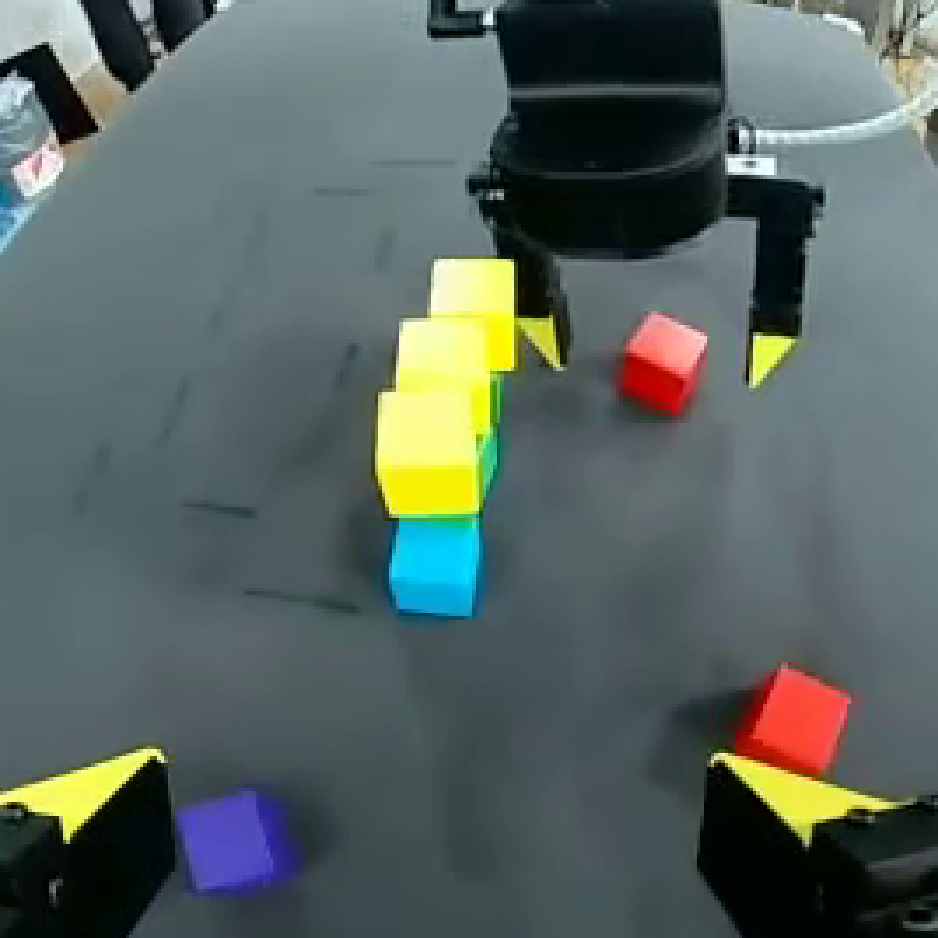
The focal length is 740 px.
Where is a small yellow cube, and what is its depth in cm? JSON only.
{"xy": [442, 348], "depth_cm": 24.4}
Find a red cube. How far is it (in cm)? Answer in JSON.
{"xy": [659, 376], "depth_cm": 31.1}
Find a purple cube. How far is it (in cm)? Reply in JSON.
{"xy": [239, 848], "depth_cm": 22.1}
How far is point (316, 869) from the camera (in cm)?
24.2
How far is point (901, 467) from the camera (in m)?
0.302
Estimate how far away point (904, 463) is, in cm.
30.2
